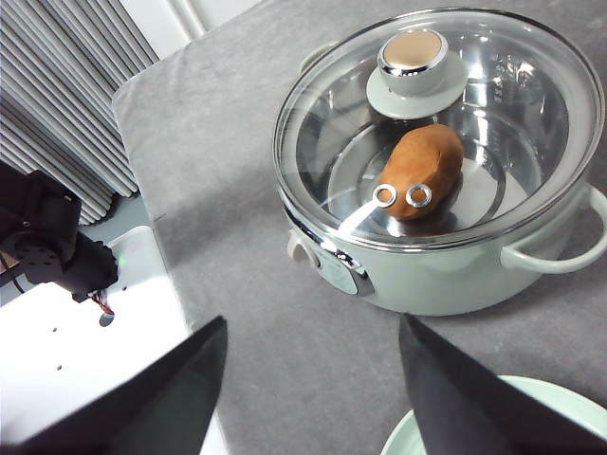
<question>Looking at the picture, what's the actual width of the potato @ <427, 158>? I need it in mm. Number only.</question>
<answer>59</answer>
<question>Please give distance of the potato @ <427, 158> from the matte mint-green round plate @ <565, 402>. I need it in mm. Number only.</question>
<answer>204</answer>
<question>Report the longest visible dimension of the potato @ <427, 158>. I need it in mm. Number only.</question>
<answer>89</answer>
